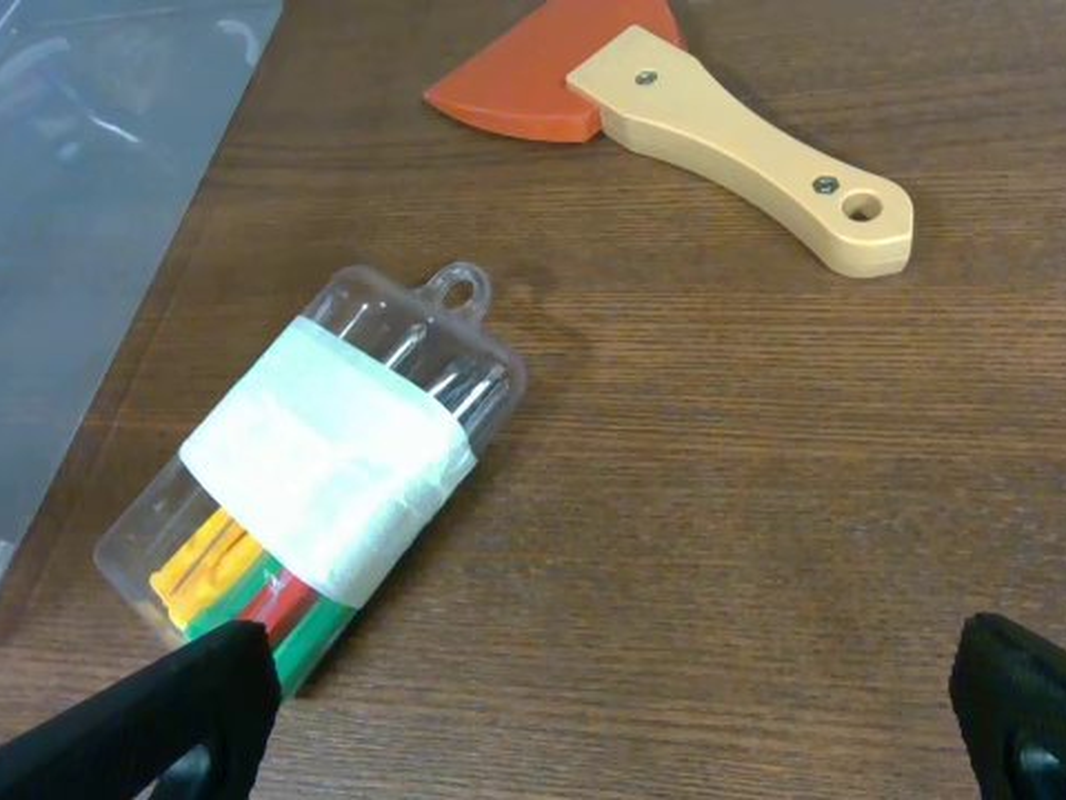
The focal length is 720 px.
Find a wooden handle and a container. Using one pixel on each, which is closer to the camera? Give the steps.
Wooden handle: at (674, 118), depth: about 22.8 cm
Container: at (309, 478), depth: about 17.9 cm
Comparison: 17.9 < 22.8
Closer to the camera: container
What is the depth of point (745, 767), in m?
0.16
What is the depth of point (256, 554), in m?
0.17
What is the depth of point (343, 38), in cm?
30.7
